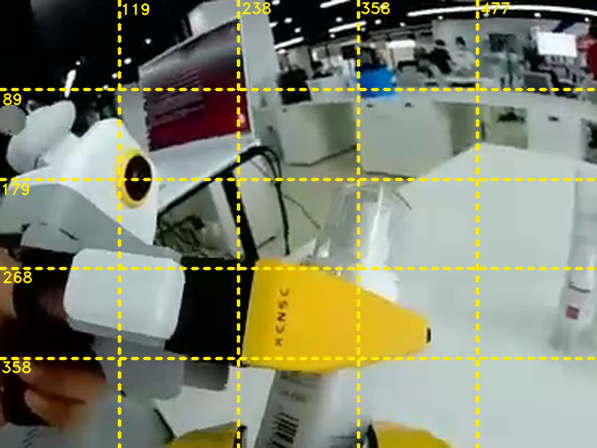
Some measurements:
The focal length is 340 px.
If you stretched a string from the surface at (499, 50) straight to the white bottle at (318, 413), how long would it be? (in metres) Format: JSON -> {"answer_m": 6.002}
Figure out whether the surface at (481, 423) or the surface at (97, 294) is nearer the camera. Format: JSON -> {"answer": "surface at (97, 294)"}
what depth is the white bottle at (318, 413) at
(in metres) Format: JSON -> {"answer_m": 0.083}
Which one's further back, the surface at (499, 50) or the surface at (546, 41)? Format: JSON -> {"answer": "surface at (499, 50)"}
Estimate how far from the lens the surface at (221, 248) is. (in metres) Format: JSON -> {"answer_m": 2.110}
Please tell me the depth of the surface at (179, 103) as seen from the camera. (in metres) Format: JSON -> {"answer_m": 0.650}
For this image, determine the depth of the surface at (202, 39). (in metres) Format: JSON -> {"answer_m": 0.567}
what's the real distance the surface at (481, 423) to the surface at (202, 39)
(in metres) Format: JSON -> {"answer_m": 0.713}
